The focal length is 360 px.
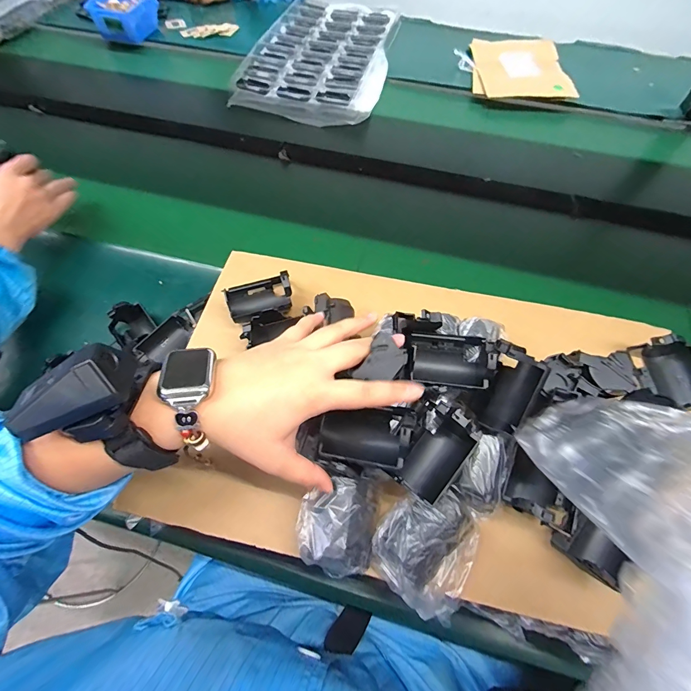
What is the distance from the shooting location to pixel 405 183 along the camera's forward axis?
2.346 feet

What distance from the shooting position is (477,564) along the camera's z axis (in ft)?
1.003

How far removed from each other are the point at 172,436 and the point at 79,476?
0.076m

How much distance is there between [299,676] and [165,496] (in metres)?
0.182

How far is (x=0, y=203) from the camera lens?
0.484 metres

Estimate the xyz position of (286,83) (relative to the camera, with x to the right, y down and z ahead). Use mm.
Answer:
(-138, -608, 835)

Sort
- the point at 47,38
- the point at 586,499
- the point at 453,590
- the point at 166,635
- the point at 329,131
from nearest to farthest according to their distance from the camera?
1. the point at 586,499
2. the point at 166,635
3. the point at 453,590
4. the point at 329,131
5. the point at 47,38

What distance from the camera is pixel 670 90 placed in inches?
33.50

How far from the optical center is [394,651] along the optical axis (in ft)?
1.398

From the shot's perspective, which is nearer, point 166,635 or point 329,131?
point 166,635

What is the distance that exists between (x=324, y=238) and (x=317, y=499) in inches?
18.59

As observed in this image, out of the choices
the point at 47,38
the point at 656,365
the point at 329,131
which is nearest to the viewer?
the point at 656,365

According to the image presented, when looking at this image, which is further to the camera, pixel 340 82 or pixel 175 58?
pixel 175 58

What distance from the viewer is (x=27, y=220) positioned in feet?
1.678

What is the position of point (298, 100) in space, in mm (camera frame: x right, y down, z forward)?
(-105, -550, 807)

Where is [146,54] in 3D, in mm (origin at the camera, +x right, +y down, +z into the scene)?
(-537, -783, 968)

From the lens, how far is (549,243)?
0.648m

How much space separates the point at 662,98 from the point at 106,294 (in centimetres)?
124.4

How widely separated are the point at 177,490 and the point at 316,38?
110.5 cm

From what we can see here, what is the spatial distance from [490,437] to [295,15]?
121.2 centimetres

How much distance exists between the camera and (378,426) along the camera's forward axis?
0.303 metres

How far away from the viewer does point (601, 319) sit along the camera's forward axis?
1.302ft
